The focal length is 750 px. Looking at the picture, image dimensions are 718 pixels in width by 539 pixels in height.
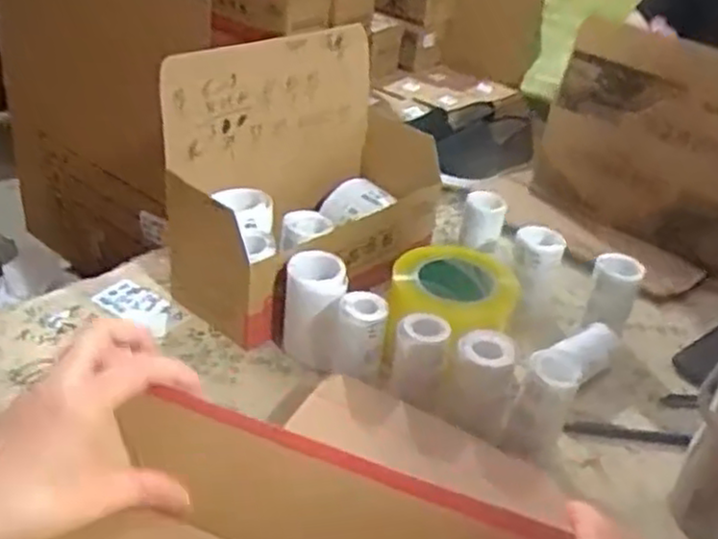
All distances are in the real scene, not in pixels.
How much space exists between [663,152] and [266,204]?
20.32 inches

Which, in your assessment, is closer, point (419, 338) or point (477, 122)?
point (419, 338)

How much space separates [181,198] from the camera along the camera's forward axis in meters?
0.749

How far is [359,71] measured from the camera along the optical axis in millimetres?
861

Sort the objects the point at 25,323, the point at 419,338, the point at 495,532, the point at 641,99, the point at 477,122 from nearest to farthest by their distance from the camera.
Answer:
the point at 495,532
the point at 419,338
the point at 25,323
the point at 641,99
the point at 477,122

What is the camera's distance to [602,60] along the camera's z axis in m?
0.947

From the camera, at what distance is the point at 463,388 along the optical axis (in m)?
0.656

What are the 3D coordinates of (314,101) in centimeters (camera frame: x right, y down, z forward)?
(-4.9, -18.5, 82.2)

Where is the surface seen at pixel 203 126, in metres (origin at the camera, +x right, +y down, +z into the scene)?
(-0.150, -0.138, 0.718)

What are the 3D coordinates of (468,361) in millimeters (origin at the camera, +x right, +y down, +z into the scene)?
(94, 79, 642)

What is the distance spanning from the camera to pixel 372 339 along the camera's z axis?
2.197 feet

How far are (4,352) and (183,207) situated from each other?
0.717 ft

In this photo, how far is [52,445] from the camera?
0.360 meters

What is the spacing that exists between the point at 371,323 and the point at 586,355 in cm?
23.7

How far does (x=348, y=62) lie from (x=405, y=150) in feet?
0.394

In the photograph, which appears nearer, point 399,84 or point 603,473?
point 603,473

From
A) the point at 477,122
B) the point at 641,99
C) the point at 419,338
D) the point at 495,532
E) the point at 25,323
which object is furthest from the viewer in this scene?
the point at 477,122

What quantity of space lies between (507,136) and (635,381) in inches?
23.68

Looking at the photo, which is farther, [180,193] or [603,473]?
[180,193]

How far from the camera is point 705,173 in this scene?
93.3cm

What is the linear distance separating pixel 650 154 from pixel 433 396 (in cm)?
48.4

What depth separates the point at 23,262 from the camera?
1276 millimetres

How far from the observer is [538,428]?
0.633 meters
